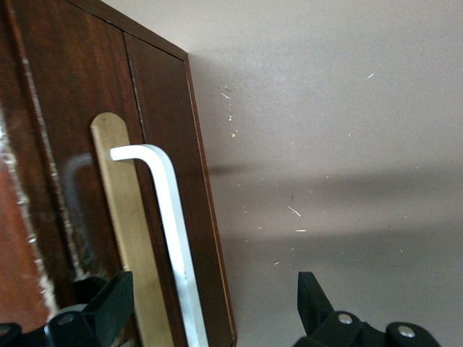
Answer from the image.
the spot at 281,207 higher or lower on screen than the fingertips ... Higher
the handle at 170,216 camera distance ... 6.2 inches
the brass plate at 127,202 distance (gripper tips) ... 2.8 inches
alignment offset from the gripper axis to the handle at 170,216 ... Left: 1.0 inches, up: 1.6 inches
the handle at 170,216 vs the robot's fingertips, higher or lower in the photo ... Higher
